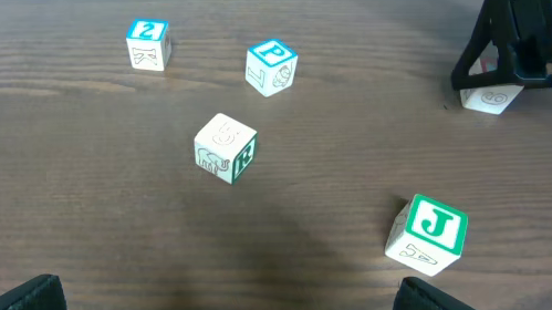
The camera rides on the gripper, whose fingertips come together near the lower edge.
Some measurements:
How far is the fingertip position from the block @ <428, 231> in inches? 5.8 inches.
